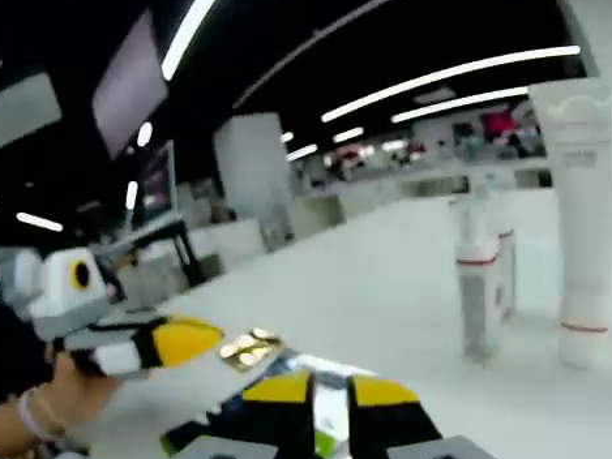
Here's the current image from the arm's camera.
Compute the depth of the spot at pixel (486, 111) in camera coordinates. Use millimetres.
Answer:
It's 3764mm away.
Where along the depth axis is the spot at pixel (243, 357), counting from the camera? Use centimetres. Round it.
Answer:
Its depth is about 27cm.
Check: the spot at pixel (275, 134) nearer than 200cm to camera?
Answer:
No.
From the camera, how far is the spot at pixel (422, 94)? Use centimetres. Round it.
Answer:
Roughly 424cm from the viewpoint.
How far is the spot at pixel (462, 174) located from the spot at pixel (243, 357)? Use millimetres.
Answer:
Close to 2361mm.
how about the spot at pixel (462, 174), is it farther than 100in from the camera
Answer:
No.
